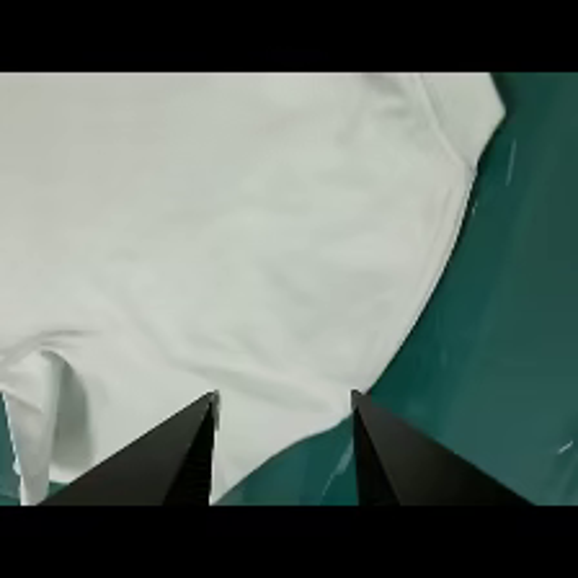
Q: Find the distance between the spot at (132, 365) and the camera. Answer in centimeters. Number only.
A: 35
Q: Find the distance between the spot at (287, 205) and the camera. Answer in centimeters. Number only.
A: 29
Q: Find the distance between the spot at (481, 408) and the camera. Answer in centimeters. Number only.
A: 31
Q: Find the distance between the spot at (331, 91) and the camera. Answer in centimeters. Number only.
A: 26
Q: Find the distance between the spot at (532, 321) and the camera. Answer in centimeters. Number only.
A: 29
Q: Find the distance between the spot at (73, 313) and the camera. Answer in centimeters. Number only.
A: 34
